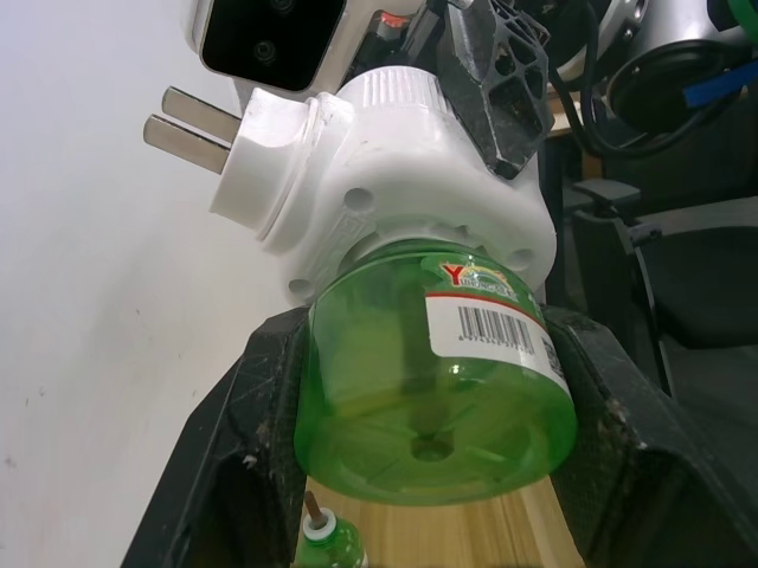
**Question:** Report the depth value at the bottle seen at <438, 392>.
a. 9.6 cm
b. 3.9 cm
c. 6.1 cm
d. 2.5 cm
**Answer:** c

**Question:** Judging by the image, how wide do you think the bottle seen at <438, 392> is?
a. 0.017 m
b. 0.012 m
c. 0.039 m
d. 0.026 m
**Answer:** c

